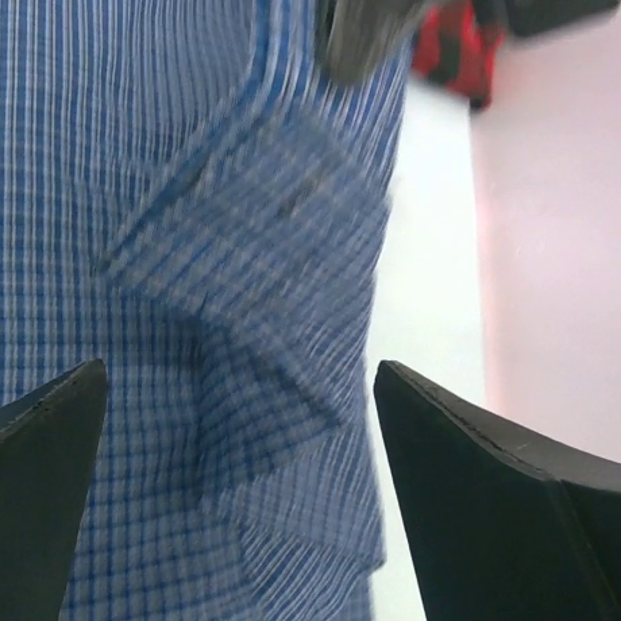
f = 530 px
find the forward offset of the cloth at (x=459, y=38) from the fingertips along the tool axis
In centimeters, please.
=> Around 38 cm forward.
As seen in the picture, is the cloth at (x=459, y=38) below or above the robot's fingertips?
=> In the picture, the cloth at (x=459, y=38) is above the robot's fingertips.
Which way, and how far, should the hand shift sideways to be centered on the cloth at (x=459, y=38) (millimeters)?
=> Should be 192 mm right.
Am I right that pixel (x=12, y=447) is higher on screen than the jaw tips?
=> No.
